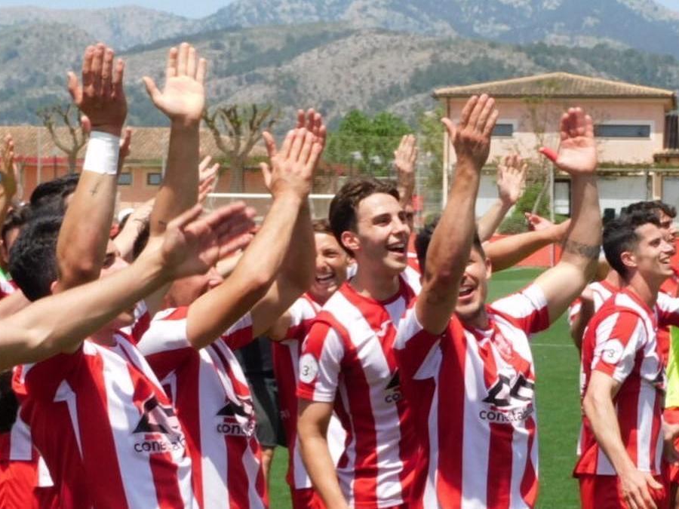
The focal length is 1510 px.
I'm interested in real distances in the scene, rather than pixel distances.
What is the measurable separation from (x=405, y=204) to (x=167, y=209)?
8.77ft

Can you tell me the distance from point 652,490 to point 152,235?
2.96 metres

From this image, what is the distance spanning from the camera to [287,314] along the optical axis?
6727 mm

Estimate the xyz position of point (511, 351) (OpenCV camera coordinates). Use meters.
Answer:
(0.66, 0.37, 5.77)

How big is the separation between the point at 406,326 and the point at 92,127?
149 centimetres

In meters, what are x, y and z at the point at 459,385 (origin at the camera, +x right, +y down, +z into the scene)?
(0.44, 0.49, 5.60)

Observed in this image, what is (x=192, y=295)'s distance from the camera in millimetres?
5607

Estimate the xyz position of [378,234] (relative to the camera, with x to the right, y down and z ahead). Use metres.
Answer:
(0.15, -0.07, 5.77)

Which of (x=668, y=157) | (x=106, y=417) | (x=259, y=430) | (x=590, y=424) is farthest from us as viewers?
(x=668, y=157)

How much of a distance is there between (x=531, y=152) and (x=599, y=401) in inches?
2225

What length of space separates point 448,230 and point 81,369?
1335 millimetres

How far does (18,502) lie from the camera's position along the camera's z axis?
6.51 metres

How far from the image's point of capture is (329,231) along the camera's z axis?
307 inches

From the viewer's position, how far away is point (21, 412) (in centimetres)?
487

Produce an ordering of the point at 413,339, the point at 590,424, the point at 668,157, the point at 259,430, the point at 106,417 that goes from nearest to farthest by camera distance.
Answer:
the point at 106,417 < the point at 413,339 < the point at 590,424 < the point at 259,430 < the point at 668,157

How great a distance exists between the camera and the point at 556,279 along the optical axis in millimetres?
6207

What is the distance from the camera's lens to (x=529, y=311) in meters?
6.04

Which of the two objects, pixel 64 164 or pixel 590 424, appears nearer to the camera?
pixel 590 424

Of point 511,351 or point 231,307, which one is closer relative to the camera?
point 231,307

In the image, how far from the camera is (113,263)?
15.9 ft

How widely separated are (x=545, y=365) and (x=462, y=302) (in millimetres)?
12544

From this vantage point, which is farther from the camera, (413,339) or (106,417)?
(413,339)

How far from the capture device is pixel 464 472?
5.61 m
